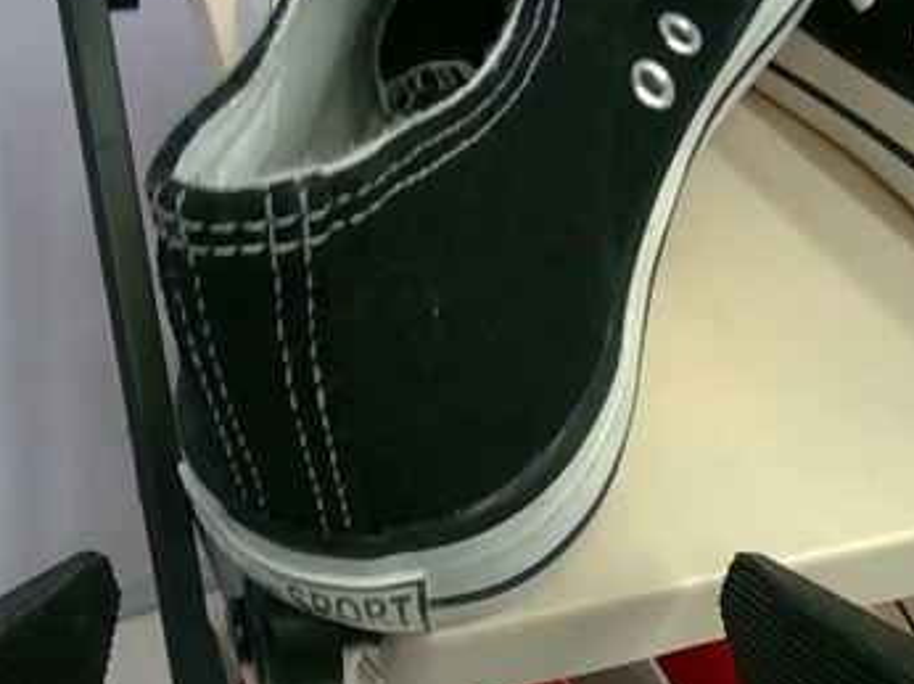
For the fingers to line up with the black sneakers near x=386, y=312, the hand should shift 0.3cm left.
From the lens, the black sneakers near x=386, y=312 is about 11.6cm away.
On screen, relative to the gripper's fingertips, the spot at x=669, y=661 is lower.
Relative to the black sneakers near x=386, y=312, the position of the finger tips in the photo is lower.
